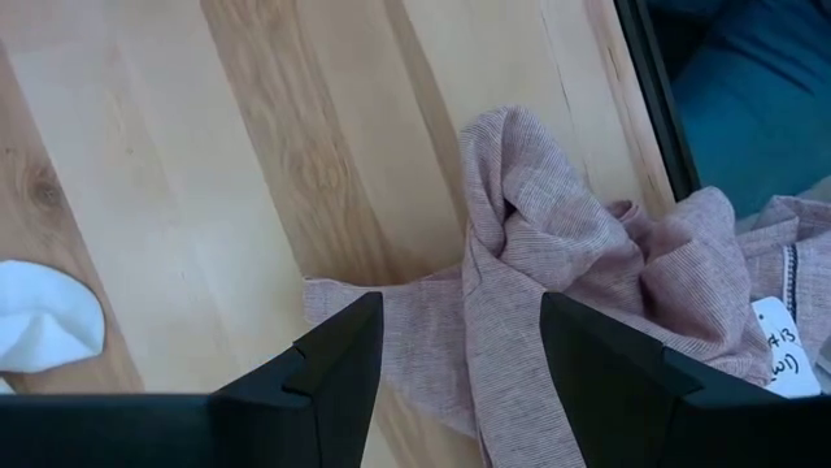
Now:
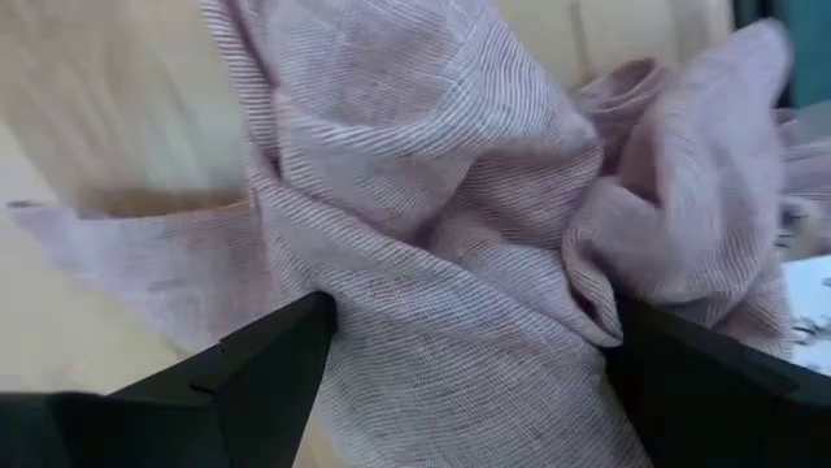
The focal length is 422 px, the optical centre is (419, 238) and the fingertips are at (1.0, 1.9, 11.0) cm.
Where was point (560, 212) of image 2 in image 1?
[629, 286]
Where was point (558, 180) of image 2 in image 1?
[625, 270]
